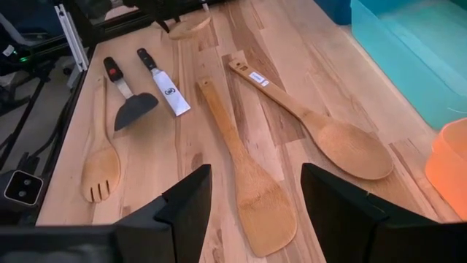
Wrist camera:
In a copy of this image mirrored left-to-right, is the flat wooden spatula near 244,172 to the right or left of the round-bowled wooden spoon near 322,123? right
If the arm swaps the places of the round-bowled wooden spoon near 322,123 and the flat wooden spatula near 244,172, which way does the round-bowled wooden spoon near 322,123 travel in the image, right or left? left
